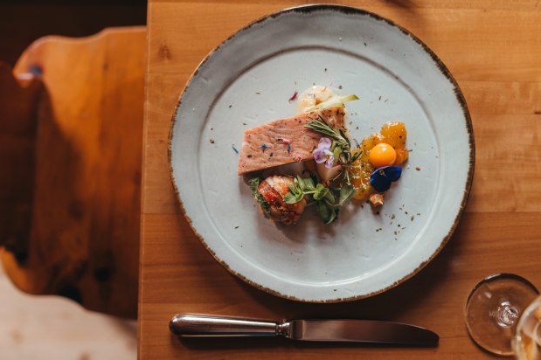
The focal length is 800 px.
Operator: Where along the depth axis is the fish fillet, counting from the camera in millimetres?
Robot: 711 mm
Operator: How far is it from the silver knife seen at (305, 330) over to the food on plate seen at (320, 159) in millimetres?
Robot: 151 mm
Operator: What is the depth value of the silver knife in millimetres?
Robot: 703 mm
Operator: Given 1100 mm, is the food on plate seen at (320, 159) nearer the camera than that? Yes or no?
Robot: yes
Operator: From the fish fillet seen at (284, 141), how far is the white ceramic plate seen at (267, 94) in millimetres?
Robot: 46 mm
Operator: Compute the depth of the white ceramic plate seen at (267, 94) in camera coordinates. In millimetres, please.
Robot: 720 mm
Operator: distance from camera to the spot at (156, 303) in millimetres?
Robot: 713 mm
